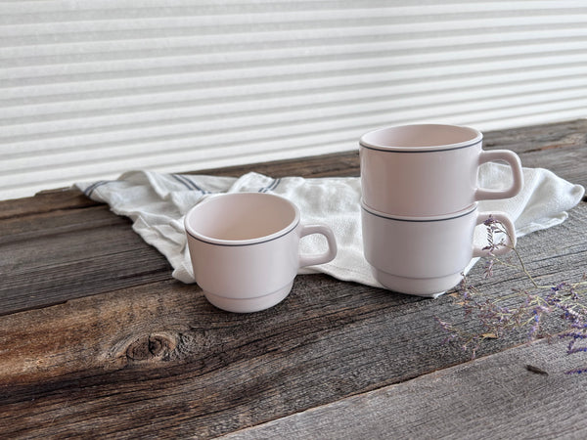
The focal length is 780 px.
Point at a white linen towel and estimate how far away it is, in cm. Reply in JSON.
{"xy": [315, 206], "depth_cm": 71.3}
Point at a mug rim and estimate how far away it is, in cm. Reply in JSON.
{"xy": [421, 148], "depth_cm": 49.8}
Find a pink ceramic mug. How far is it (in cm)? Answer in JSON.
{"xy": [428, 169], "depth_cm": 50.3}
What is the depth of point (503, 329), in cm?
50.6
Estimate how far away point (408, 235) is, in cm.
52.4
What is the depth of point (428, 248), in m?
0.526
